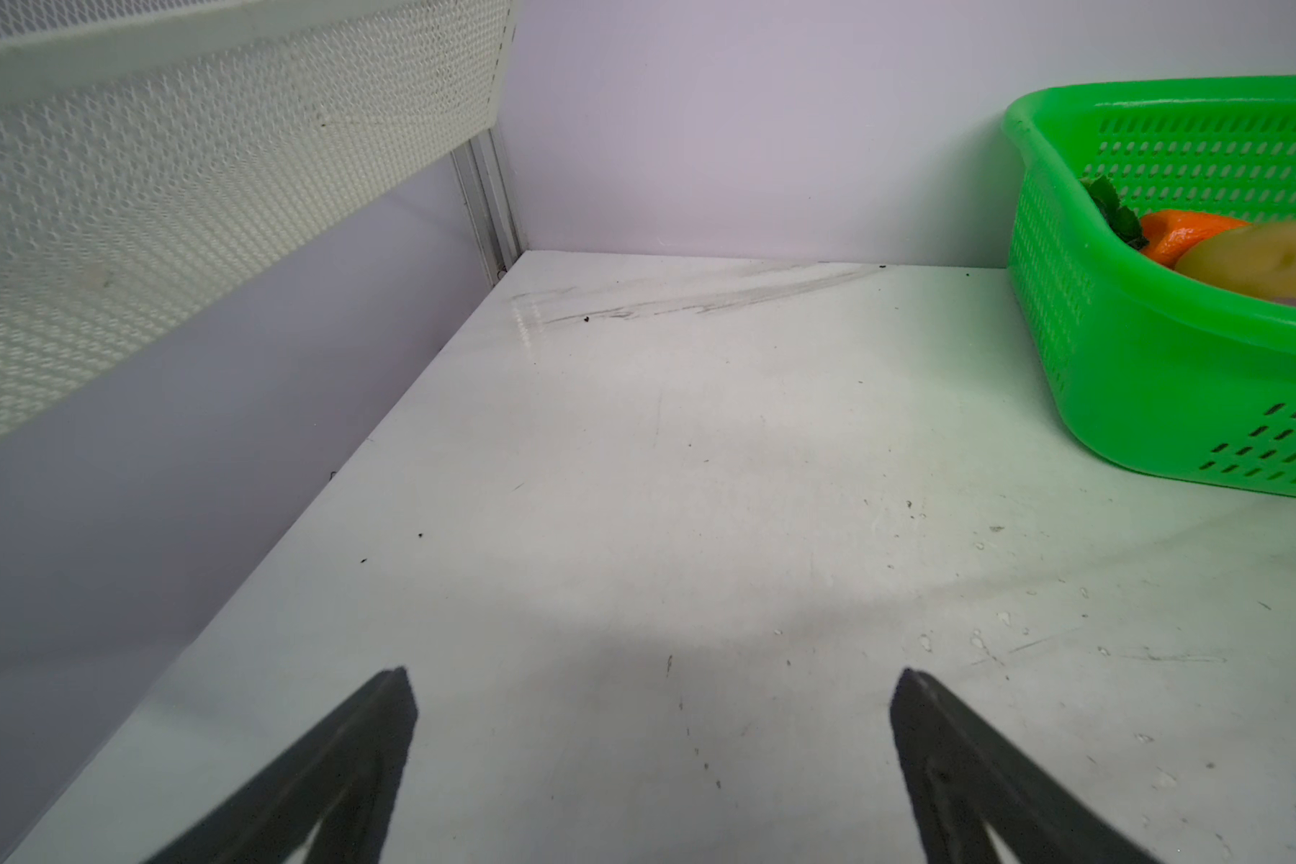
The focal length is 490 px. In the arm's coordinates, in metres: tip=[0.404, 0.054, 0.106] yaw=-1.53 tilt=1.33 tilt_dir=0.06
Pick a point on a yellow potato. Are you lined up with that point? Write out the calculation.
Yellow potato: at (1223, 262)
Going straight down, the gripper lands at: (677, 830)
Gap right in the image ~ 0.310 m
Gap up in the image ~ 0.211 m
Image right, in the arm's axes = (cos(yaw), sin(yaw)) = (cos(-1.53), sin(-1.53)) = (0.041, -0.999)
Image up, in the arm's axes = (-sin(yaw), cos(yaw)) = (0.999, 0.041)
Move = gap right * image right + gap up * image up = 0.310 * (0.041, -0.999) + 0.211 * (0.999, 0.041) = (0.223, -0.301) m
New position = tip + move = (0.404, 0.054) + (0.223, -0.301) = (0.627, -0.247) m
Length of the move = sqrt(0.223**2 + (-0.301)**2) = 0.375 m
Lined up (within 0.02 m)? 0.375 >= 0.02, so no
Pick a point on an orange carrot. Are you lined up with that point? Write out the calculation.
Orange carrot: at (1175, 229)
Going straight down, the gripper lands at: (677, 830)
Gap right in the image ~ 0.325 m
Gap up in the image ~ 0.258 m
Image right, in the arm's axes = (cos(yaw), sin(yaw)) = (cos(-1.53), sin(-1.53)) = (0.041, -0.999)
Image up, in the arm's axes = (-sin(yaw), cos(yaw)) = (0.999, 0.041)
Move = gap right * image right + gap up * image up = 0.325 * (0.041, -0.999) + 0.258 * (0.999, 0.041) = (0.271, -0.314) m
New position = tip + move = (0.404, 0.054) + (0.271, -0.314) = (0.675, -0.260) m
Length of the move = sqrt(0.271**2 + (-0.314)**2) = 0.415 m
Lined up (within 0.02 m)? 0.415 >= 0.02, so no
